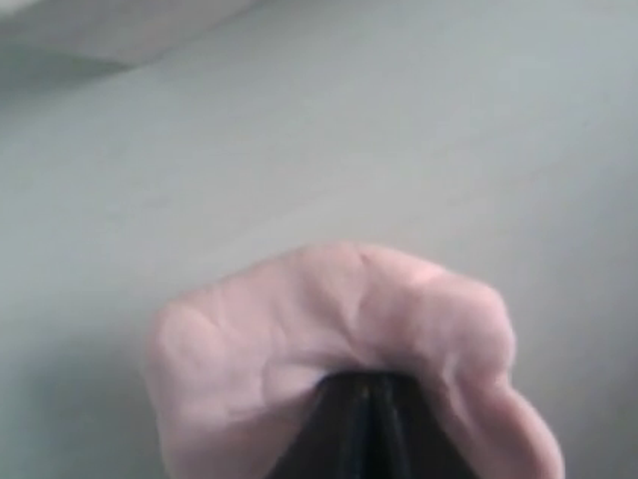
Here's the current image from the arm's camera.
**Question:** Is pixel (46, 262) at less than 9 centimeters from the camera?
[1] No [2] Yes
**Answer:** 1

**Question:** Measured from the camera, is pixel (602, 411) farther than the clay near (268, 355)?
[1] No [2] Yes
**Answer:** 2

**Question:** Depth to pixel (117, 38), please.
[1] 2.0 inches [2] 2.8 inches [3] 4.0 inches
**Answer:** 3

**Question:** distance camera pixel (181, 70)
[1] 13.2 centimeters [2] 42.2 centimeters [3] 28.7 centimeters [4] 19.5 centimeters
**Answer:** 1

